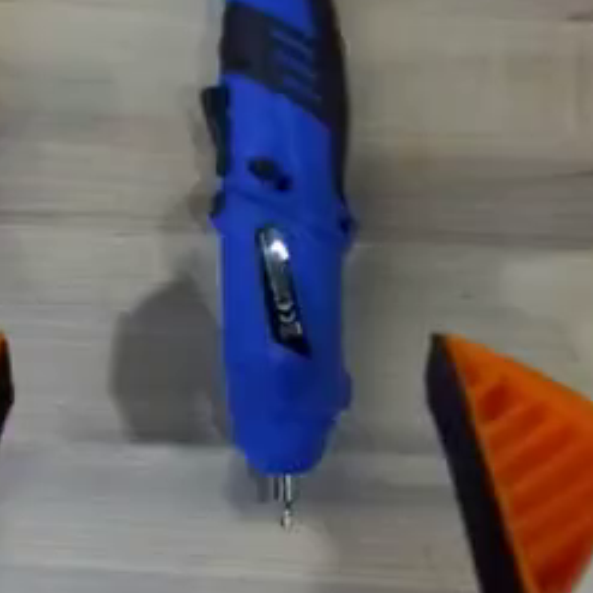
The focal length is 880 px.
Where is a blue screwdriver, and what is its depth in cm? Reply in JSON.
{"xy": [279, 102], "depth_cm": 32.0}
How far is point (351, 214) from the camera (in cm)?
35.9
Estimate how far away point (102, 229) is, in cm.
36.5
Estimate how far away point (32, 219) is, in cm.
36.5
